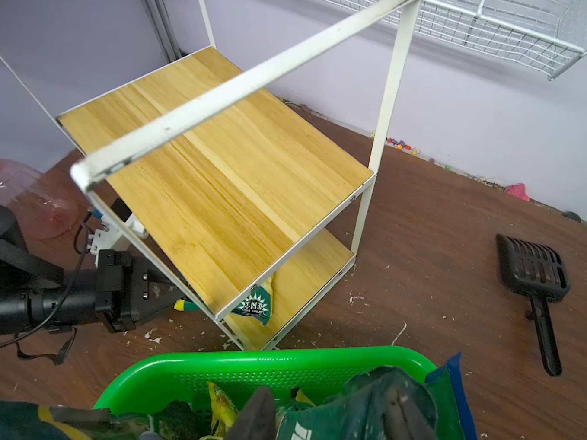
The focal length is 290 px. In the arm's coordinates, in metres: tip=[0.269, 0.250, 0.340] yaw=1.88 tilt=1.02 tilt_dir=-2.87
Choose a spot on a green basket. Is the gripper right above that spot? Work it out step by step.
Green basket: at (225, 369)
Spot straight below the gripper: (311, 426)
Gap right in the image ≈ -0.098 m
Gap up in the image ≈ 0.048 m
Image right, in the arm's axes = (cos(yaw), sin(yaw)) = (cos(1.88), sin(1.88)) = (-0.304, 0.953)
Image up, in the arm's axes = (-sin(yaw), cos(yaw)) = (-0.953, -0.304)
Move = gap right × image right + gap up × image up = -0.098 × (-0.304, 0.953) + 0.048 × (-0.953, -0.304) = (-0.016, -0.108) m
New position = tip + move = (0.269, 0.250) + (-0.016, -0.108) = (0.253, 0.142) m
Length of the move = √((-0.016)² + (-0.108)²) = 0.109 m
Lined up (within 0.02 m)? 0.109 ≥ 0.02, so no
